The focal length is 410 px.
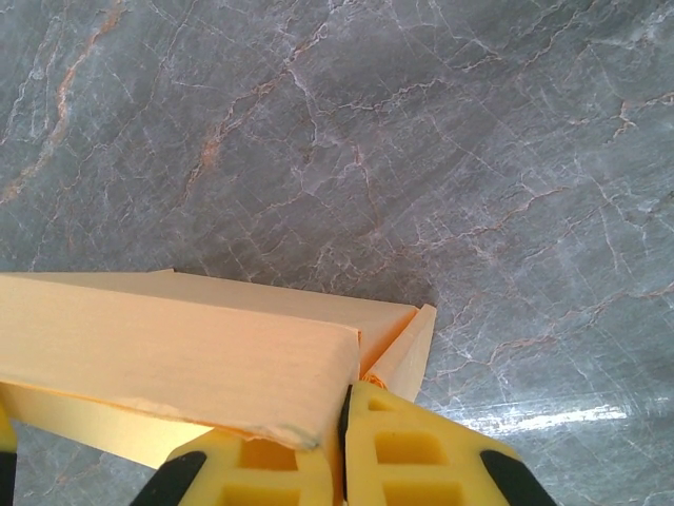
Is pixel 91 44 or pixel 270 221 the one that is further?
pixel 91 44

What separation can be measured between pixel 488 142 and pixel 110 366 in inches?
6.36

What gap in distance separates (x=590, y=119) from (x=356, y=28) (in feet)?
0.36

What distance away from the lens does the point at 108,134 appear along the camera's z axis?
24.5cm

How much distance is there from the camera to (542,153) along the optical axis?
0.17 meters

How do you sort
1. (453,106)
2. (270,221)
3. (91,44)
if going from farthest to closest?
(91,44)
(270,221)
(453,106)

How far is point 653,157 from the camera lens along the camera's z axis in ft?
0.52

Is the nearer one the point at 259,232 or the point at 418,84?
the point at 418,84

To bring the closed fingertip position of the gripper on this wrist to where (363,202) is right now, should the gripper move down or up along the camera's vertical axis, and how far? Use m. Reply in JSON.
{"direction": "up", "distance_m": 0.058}

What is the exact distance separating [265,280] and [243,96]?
0.10 metres

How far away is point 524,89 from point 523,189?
0.136 feet

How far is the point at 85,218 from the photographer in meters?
0.26

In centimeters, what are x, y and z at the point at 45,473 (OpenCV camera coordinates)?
(-22.1, 16.7, 30.5)

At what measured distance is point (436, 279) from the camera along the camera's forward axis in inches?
7.58

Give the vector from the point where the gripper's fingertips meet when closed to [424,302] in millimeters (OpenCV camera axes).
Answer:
(39, -10, 102)

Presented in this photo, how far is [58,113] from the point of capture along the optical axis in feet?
0.84

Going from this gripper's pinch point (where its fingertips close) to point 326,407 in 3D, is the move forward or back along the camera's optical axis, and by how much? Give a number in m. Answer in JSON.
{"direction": "back", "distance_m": 0.017}

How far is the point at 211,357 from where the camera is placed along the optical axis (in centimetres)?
9.0

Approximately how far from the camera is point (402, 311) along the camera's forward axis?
178 mm

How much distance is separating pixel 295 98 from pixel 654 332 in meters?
0.19

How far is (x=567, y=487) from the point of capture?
0.18 meters

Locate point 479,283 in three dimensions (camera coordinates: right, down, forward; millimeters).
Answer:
(63, 15, 186)

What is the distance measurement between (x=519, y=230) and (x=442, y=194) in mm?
37

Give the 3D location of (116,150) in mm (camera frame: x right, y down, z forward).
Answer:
(-135, -60, 245)

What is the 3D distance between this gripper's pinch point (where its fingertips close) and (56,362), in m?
0.07

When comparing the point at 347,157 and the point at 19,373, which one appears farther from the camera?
the point at 347,157

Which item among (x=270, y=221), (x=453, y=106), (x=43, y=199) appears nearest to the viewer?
(x=453, y=106)
